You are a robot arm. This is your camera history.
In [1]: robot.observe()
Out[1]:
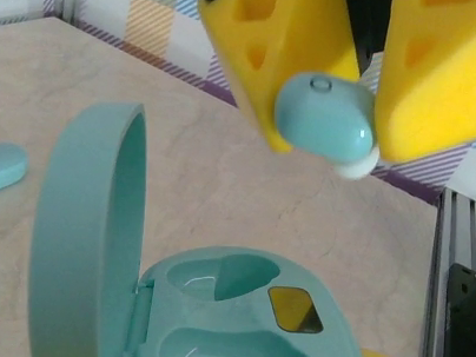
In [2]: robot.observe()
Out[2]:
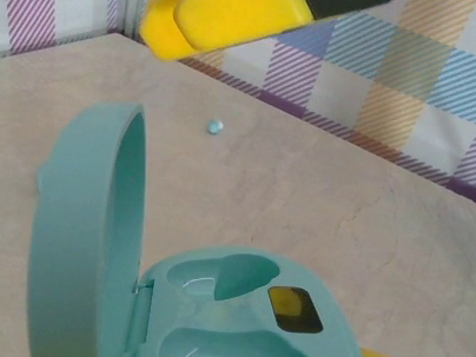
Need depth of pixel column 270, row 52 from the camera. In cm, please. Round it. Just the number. 80
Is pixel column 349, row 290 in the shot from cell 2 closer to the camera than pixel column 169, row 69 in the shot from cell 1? yes
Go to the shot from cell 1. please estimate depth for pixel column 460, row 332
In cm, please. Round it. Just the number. 44
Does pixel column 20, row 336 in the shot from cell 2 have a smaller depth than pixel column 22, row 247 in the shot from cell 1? yes
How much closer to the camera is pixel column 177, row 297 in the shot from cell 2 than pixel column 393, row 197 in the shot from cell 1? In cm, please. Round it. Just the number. 57
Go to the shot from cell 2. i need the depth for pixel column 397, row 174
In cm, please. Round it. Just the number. 66
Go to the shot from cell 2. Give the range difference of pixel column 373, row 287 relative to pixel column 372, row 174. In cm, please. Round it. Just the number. -19
